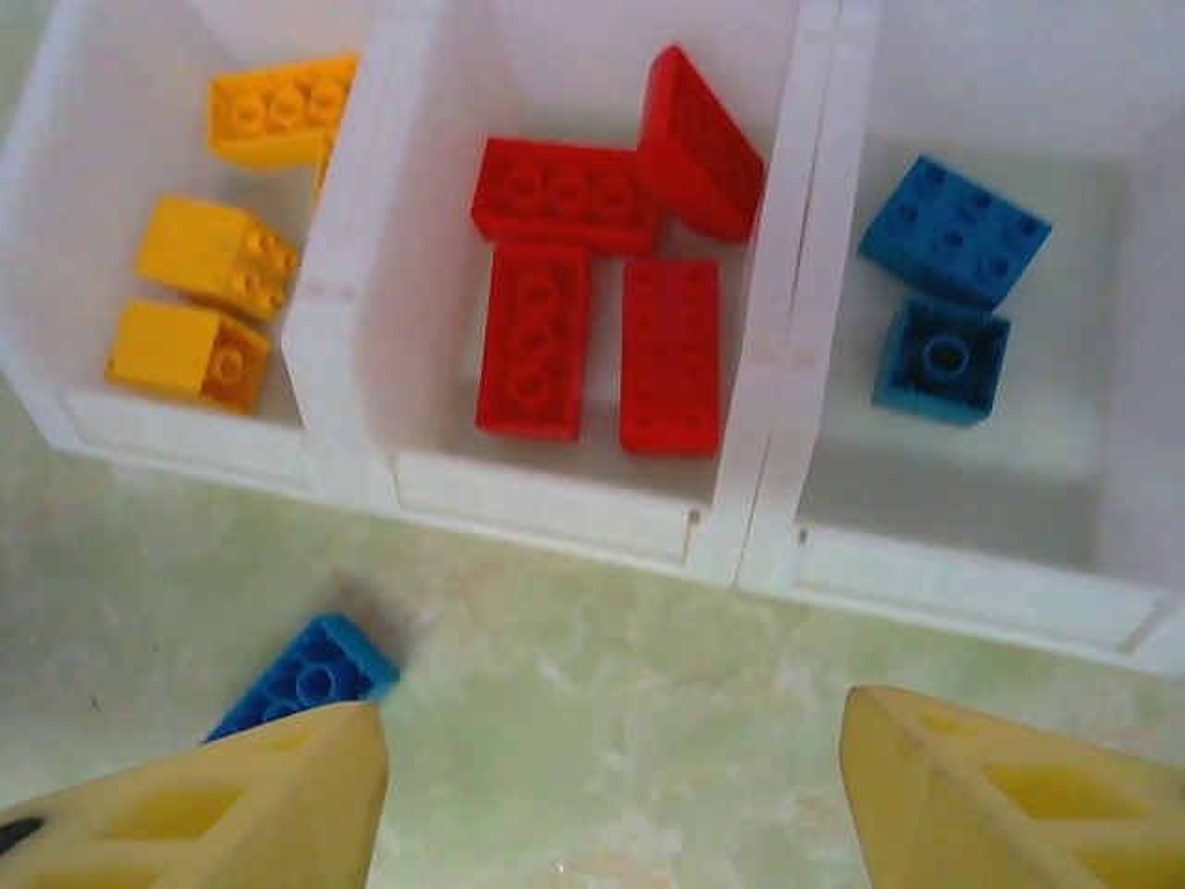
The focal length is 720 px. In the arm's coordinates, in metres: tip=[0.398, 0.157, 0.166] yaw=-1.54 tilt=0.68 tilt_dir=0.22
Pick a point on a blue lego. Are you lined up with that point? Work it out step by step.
Blue lego: pixel (948, 236)
Going straight down, the gripper lands at: (679, 658)
Offset right in the picture ≈ 0.094 m
Offset up in the picture ≈ 0.129 m
Picture right, in the arm's axes = (cos(yaw), sin(yaw)) = (cos(-1.54), sin(-1.54)) = (0.031, -1.000)
Picture up, in the arm's axes = (-sin(yaw), cos(yaw)) = (1.000, 0.031)
Move = offset right × picture right + offset up × picture up = 0.094 × (0.031, -1.000) + 0.129 × (1.000, 0.031) = (0.132, -0.090) m
Target = tip + move = (0.398, 0.157) + (0.132, -0.090) = (0.530, 0.067) m
Length of the move = √(0.132² + (-0.090)²) = 0.160 m
Lined up (within 0.02 m)? 0.160 ≥ 0.02, so no
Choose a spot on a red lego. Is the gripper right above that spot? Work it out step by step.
Red lego: pixel (700, 165)
Going straight down, the gripper lands at: (679, 658)
Offset right in the picture ≈ 0.017 m
Offset up in the picture ≈ 0.150 m
Picture right, in the arm's axes = (cos(yaw), sin(yaw)) = (cos(-1.54), sin(-1.54)) = (0.031, -1.000)
Picture up, in the arm's axes = (-sin(yaw), cos(yaw)) = (1.000, 0.031)
Move = offset right × picture right + offset up × picture up = 0.017 × (0.031, -1.000) + 0.150 × (1.000, 0.031) = (0.151, -0.012) m
Target = tip + move = (0.398, 0.157) + (0.151, -0.012) = (0.549, 0.145) m
Length of the move = √(0.151² + (-0.012)²) = 0.151 m
Lined up (within 0.02 m)? 0.151 ≥ 0.02, so no
